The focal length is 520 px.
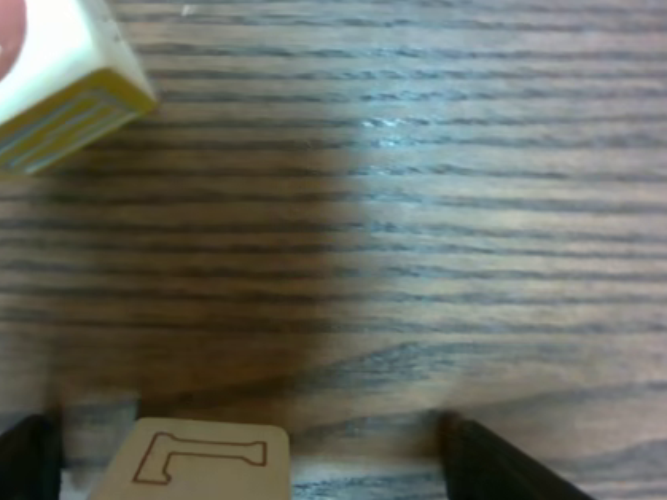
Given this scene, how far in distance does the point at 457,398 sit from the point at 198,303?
0.052m

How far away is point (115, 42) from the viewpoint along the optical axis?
0.072m

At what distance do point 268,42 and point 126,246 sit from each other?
44 mm

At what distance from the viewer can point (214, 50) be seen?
0.088 m

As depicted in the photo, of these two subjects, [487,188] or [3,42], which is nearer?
[3,42]

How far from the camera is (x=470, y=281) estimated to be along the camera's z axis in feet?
0.321

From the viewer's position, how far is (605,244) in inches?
3.94

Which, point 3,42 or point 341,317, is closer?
point 3,42

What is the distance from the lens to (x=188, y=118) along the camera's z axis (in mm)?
89

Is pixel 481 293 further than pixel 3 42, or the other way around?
pixel 481 293

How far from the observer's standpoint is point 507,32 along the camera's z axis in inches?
3.69

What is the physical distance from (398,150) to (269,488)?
0.060 metres

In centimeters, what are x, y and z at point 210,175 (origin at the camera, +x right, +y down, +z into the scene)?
(-2.2, -1.3, 9.0)

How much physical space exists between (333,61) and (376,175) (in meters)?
0.021

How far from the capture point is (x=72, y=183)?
0.088 metres

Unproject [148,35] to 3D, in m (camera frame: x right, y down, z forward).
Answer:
(-0.032, -0.037, 0.086)

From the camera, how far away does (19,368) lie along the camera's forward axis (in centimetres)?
9.0

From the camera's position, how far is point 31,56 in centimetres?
5.7

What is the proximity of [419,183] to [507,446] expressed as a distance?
45 mm

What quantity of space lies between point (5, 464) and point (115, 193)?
47 millimetres

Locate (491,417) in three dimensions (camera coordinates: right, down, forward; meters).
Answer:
(0.029, 0.032, 0.101)
